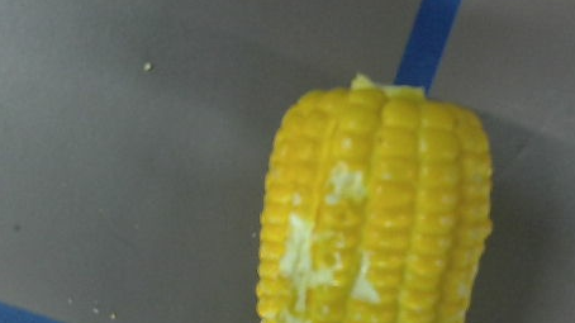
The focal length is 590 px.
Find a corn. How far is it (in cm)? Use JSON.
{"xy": [378, 226], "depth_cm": 11.2}
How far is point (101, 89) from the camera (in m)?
0.16
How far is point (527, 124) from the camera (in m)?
0.16
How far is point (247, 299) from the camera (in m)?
0.17
